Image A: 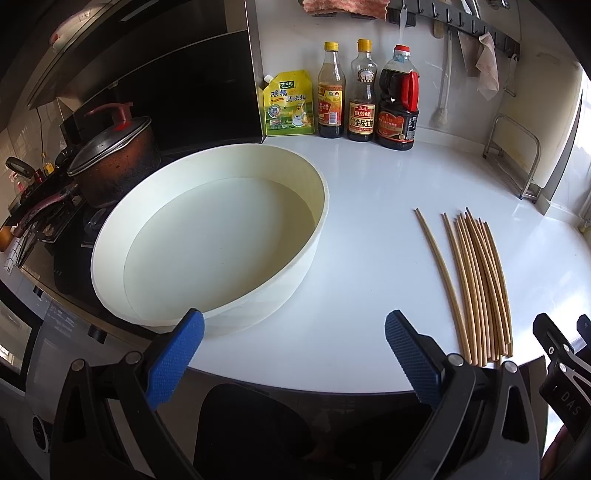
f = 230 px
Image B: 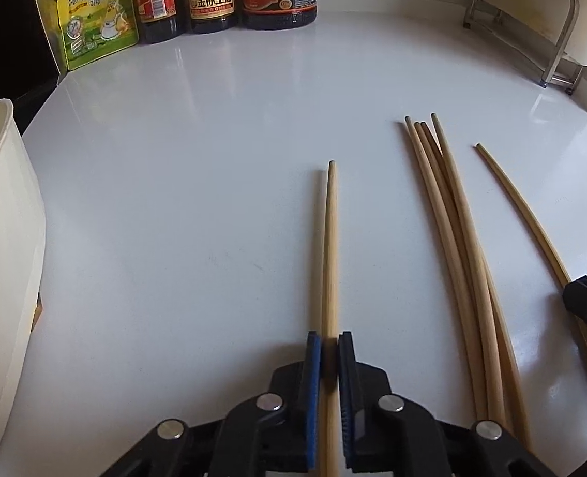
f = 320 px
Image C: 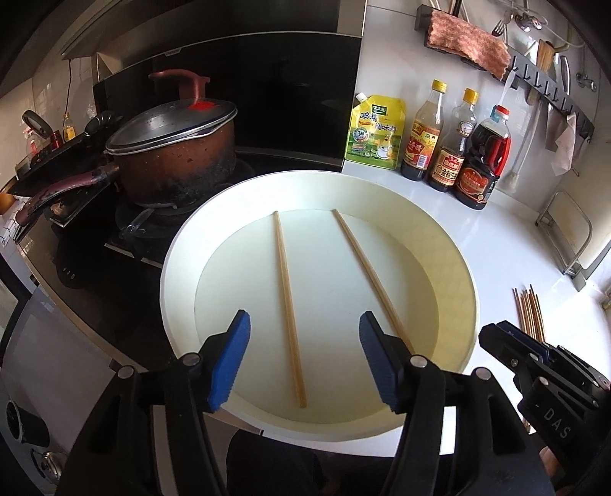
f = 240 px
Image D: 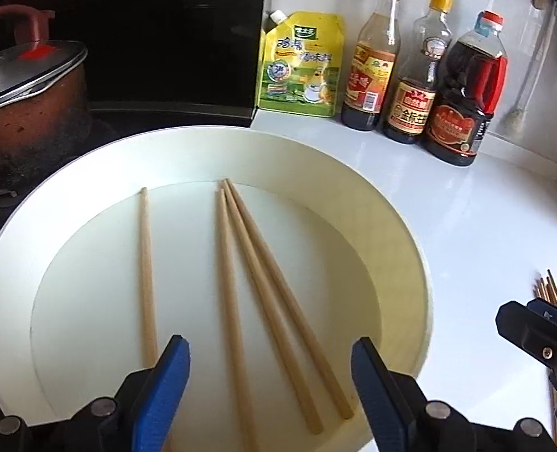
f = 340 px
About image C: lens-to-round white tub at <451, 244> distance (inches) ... 8.7
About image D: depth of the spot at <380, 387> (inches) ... 3.3
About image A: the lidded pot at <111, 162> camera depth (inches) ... 9.8
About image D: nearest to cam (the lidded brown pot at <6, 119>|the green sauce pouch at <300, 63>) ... lidded brown pot
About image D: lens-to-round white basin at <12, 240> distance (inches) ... 7.3
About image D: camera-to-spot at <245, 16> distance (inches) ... 16.1
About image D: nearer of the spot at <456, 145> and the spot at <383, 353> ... spot at <383, 353>
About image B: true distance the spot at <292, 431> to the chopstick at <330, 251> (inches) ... 3.6
